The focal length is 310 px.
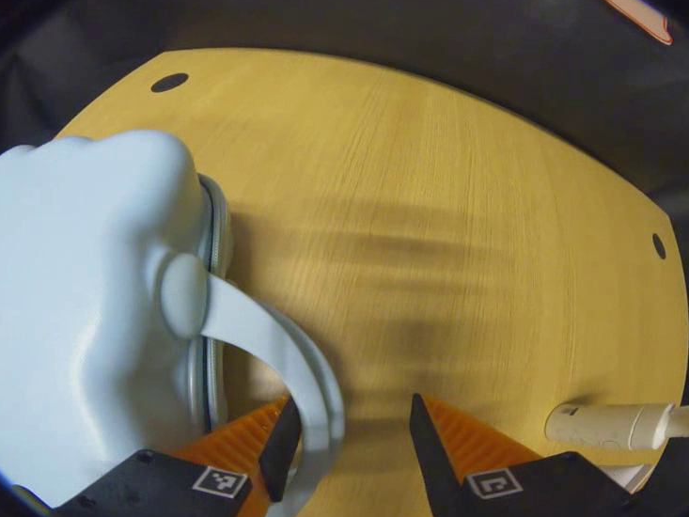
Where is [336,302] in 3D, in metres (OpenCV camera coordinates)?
(-0.006, 0.039, 0.235)

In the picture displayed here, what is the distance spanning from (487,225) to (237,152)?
0.270 metres

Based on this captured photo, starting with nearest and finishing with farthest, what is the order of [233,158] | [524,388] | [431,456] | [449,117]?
[431,456] → [524,388] → [233,158] → [449,117]

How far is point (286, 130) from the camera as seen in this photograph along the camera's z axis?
0.989ft

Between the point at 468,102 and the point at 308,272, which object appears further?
the point at 468,102

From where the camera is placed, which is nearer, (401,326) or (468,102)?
(401,326)

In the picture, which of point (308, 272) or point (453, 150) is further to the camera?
point (453, 150)

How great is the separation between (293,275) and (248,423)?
0.491 ft

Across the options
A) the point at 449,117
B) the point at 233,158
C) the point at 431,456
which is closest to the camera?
the point at 431,456

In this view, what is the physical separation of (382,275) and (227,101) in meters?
0.316

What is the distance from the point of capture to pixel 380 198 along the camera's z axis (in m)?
0.277

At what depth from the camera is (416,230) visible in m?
0.269

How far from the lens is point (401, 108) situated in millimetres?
335

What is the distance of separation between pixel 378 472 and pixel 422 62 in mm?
542

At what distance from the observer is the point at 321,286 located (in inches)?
9.38

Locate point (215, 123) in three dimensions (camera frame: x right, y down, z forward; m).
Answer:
(-0.152, -0.183, 0.299)

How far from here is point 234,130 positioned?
296 millimetres

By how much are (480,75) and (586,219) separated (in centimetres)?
27.3

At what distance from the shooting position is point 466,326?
0.786 ft

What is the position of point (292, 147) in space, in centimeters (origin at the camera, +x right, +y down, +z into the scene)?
(-5.4, -13.3, 29.2)

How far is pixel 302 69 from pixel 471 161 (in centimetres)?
28.3

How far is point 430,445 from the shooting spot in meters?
0.090

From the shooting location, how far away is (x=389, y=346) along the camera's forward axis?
0.227 m
